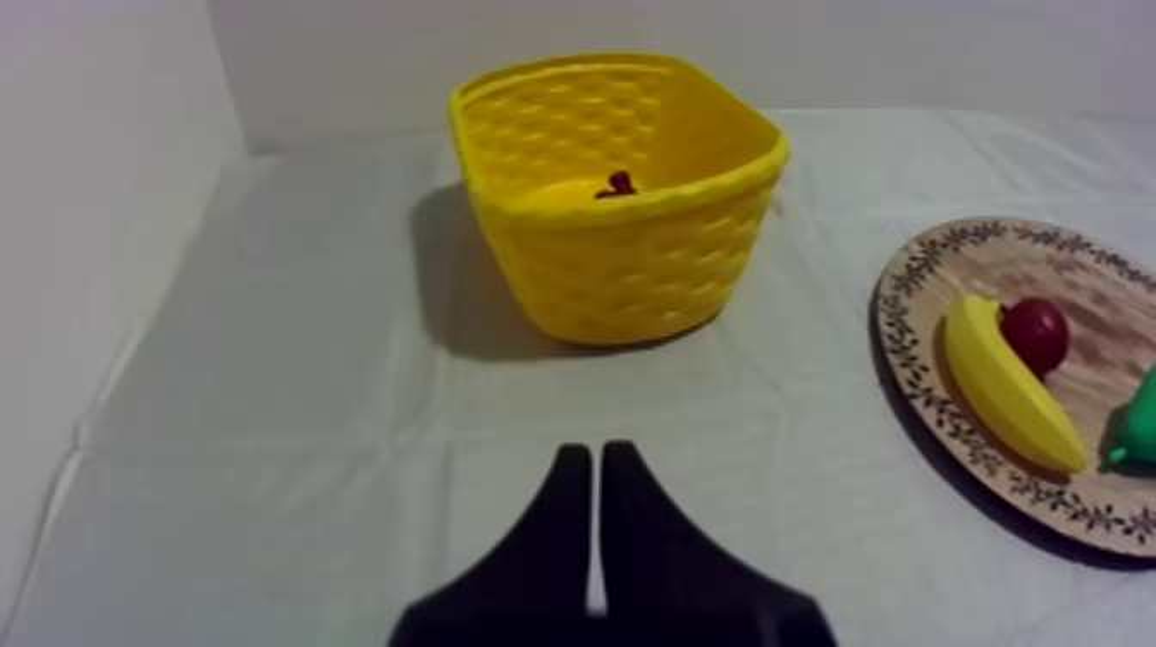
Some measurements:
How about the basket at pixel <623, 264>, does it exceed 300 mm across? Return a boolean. False
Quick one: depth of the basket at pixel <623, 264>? Approximately 35.6 cm.
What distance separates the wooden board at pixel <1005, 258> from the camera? Approximately 45.0 cm.
